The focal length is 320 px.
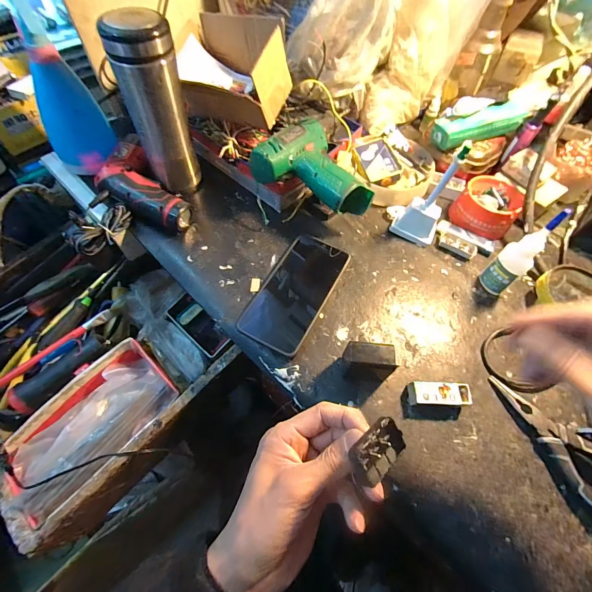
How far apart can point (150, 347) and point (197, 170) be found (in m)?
0.275

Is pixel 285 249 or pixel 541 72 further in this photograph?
pixel 541 72

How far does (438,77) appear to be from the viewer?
1.767 feet

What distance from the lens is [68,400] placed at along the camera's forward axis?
441mm

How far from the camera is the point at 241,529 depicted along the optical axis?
0.746ft

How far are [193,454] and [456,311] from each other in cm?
64.4

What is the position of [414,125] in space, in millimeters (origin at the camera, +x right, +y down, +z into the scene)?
(227, -326, 617)

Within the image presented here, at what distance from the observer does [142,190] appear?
0.428 metres

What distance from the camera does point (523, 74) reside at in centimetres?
50.5

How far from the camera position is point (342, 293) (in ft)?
1.320

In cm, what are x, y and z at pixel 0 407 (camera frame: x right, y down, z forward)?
(-41.2, 15.5, 45.0)

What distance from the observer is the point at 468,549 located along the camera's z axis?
285 mm

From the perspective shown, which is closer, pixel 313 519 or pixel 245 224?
pixel 313 519

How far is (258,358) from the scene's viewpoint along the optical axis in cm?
36.6

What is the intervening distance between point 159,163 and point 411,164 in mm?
366

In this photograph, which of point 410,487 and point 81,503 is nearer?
point 410,487

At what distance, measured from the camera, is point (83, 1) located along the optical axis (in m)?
0.420

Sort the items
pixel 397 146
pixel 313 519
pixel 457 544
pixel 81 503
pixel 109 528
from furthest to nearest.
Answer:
pixel 109 528 → pixel 397 146 → pixel 81 503 → pixel 457 544 → pixel 313 519

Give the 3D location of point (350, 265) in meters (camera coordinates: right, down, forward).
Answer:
(0.072, -0.040, 0.425)

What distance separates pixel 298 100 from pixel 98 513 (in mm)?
663

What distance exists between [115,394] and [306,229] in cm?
34.5

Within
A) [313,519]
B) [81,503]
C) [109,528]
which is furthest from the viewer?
[109,528]

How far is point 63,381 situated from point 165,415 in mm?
164
